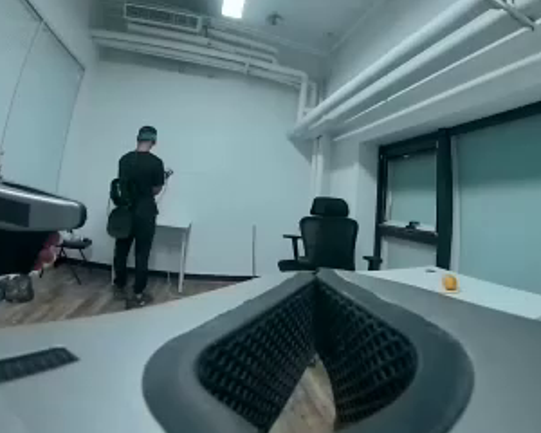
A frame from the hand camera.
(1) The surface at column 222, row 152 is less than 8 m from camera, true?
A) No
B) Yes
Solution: B) Yes
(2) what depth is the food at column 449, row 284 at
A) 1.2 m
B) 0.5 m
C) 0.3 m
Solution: A) 1.2 m
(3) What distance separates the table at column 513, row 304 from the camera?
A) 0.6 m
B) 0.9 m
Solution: B) 0.9 m
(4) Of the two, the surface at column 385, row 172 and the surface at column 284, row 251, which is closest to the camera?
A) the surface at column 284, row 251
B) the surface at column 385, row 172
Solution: B) the surface at column 385, row 172
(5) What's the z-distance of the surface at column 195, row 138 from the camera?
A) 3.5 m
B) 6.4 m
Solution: A) 3.5 m
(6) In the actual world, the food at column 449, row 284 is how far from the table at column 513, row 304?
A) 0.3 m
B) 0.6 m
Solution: A) 0.3 m
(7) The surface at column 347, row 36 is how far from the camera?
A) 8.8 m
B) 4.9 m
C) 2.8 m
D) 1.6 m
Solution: C) 2.8 m
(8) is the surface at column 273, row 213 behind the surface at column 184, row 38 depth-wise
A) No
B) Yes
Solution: B) Yes
